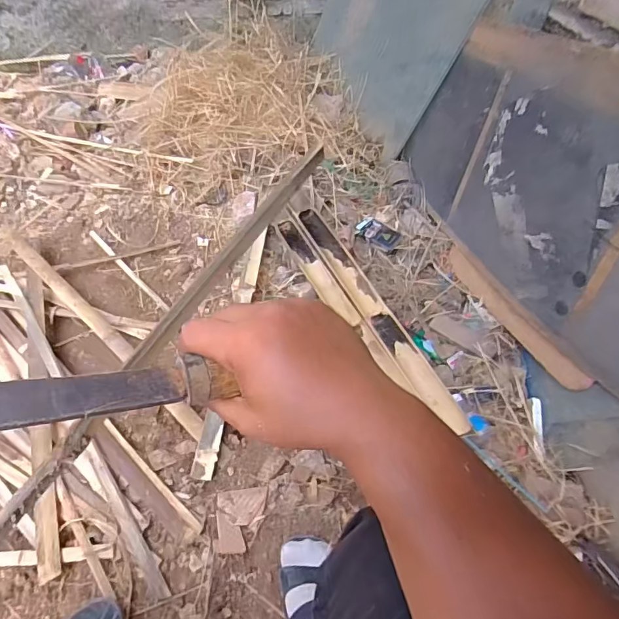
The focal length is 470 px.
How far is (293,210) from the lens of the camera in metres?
1.215

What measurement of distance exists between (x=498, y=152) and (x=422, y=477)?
89.7 cm

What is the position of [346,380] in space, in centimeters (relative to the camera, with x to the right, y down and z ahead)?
(2.1, 4.1, 27.4)

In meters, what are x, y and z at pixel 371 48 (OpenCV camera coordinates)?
(0.189, -0.791, 1.432)

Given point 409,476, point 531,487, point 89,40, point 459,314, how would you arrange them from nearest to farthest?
1. point 409,476
2. point 531,487
3. point 459,314
4. point 89,40

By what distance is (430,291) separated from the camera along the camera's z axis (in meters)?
1.060

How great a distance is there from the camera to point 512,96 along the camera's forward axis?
0.956 meters

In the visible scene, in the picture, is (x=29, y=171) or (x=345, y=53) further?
(x=345, y=53)

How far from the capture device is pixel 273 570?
2.464 ft

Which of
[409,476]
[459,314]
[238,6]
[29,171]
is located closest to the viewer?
[409,476]

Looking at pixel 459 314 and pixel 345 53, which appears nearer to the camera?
pixel 459 314

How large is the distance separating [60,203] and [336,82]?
3.160 feet

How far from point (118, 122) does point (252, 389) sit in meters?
1.476

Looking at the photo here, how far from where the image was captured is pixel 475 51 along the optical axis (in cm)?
110.2

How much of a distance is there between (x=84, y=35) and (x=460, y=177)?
4.862 ft

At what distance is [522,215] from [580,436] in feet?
1.361

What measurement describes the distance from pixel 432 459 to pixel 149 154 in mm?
1327

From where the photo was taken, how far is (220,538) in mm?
758

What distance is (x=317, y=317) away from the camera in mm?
299

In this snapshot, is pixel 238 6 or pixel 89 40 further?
pixel 89 40

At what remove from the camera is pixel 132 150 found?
1366 millimetres

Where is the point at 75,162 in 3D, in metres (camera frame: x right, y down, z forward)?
(-0.667, -0.419, 1.350)

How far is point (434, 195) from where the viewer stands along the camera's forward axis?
122.1 centimetres
